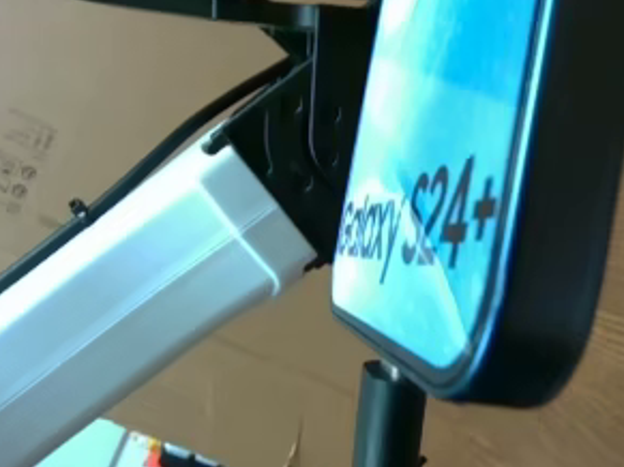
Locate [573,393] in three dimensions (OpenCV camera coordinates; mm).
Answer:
(223, 136, 565)

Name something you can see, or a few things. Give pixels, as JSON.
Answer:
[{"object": "thin black charger cable", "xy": [389, 446]}]

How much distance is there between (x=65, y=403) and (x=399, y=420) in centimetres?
20.1

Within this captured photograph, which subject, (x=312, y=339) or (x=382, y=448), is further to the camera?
(x=312, y=339)

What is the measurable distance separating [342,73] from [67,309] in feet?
0.401

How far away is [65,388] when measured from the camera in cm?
25.3

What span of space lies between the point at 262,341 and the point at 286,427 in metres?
0.120

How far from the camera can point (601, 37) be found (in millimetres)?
43

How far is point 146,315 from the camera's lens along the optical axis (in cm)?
24.6

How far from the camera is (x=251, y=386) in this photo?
2.937ft

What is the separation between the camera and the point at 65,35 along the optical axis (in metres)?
0.866

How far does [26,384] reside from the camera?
0.251 meters

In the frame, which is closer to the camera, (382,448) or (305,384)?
(382,448)

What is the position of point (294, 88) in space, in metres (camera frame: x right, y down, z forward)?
(-0.004, -0.045, 0.220)

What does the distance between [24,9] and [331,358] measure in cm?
55.6

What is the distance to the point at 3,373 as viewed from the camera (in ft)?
0.821

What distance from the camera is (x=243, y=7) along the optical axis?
0.744ft

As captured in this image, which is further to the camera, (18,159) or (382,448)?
(18,159)
